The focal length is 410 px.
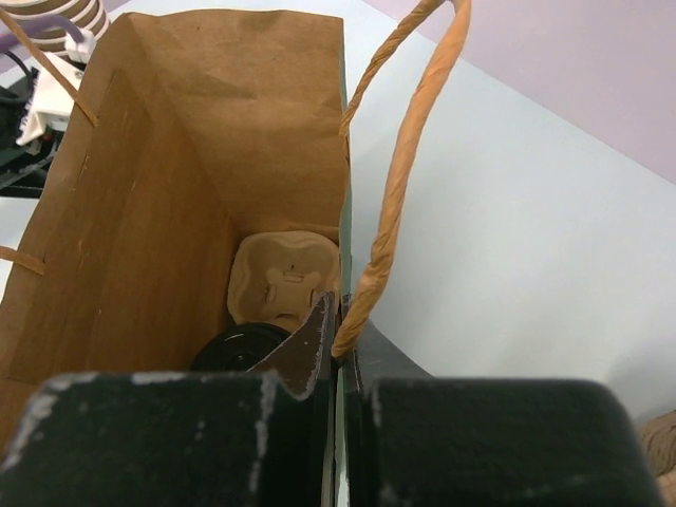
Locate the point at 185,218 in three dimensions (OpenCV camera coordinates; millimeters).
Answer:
(-110, -21, 294)

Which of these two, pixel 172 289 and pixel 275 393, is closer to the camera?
pixel 275 393

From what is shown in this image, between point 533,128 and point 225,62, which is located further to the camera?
point 533,128

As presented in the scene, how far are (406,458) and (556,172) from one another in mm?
536

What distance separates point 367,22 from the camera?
2.040 ft

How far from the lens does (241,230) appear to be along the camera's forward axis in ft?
1.308

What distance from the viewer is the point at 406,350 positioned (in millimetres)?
400

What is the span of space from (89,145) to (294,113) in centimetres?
11.8

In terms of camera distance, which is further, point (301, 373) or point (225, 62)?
point (225, 62)

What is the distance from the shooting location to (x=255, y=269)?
15.54 inches

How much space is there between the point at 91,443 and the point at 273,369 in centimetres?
5.2

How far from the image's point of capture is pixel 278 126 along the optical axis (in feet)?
0.895

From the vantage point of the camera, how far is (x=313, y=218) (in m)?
0.381

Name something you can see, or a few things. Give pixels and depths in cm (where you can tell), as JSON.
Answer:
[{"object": "moulded-pulp carrier", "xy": [285, 278], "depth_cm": 39.6}, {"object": "twisted paper handle", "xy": [406, 158]}, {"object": "takeout coffee", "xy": [240, 348], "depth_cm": 31.6}]

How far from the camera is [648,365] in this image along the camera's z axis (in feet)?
1.268

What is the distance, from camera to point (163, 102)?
0.802ft

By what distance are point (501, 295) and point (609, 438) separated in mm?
419

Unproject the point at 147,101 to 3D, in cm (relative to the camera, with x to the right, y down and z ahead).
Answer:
(-10.8, -8.2, 23.1)
